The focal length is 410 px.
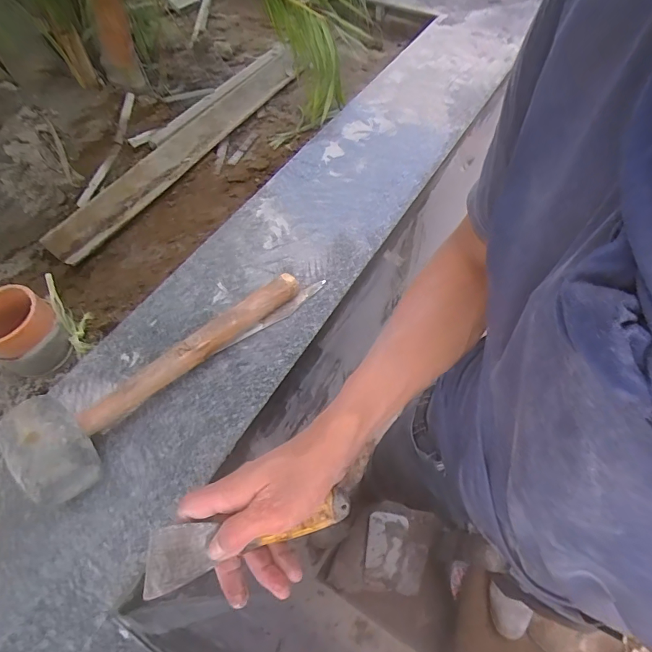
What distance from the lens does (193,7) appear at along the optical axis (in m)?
1.180

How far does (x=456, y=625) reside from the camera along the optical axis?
1.268 m

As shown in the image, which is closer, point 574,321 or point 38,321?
point 574,321

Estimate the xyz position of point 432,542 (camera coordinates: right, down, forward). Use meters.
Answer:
(0.382, 0.781, 1.485)

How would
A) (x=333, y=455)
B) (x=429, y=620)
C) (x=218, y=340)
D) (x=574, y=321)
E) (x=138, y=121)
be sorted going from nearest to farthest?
(x=574, y=321) → (x=333, y=455) → (x=218, y=340) → (x=138, y=121) → (x=429, y=620)

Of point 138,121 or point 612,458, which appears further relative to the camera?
point 138,121

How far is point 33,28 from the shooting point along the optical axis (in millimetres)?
693

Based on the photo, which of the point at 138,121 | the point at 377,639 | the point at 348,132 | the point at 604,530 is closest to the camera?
the point at 604,530

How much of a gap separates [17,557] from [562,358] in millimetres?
466

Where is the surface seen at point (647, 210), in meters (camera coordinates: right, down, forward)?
(0.094, -0.034, 0.120)

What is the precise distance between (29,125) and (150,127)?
0.203 meters

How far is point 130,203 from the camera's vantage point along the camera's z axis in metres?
0.746

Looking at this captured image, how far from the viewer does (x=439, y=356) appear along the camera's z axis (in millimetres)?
381

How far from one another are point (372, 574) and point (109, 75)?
155.3 cm

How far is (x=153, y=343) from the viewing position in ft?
1.589

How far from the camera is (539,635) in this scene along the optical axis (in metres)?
1.109

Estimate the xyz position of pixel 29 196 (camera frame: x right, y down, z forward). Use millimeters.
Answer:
(-533, -233, 741)

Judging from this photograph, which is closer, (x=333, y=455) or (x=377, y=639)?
(x=333, y=455)

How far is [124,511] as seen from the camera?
38.8 centimetres

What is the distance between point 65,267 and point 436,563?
1455 millimetres

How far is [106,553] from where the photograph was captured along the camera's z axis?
372 millimetres

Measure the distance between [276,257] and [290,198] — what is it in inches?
4.59

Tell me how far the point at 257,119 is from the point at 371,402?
0.786 meters
